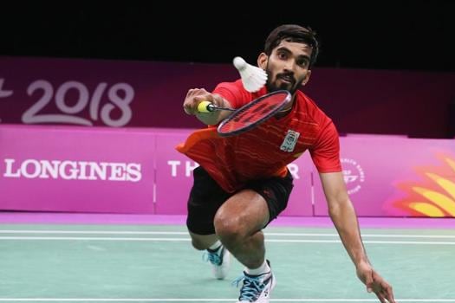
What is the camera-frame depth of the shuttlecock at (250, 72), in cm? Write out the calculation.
Edge pixels: (232, 60), (267, 79)
Actual size across the line of sight: about 15.8 cm
Size in pixels = sqrt((267 - 232)^2 + (79 - 60)^2) = 40 px
Focal length: about 690 px
Distance from the camera = focal length * actual size / size in pixels = 690 * 15.8 / 40 = 272.6 cm
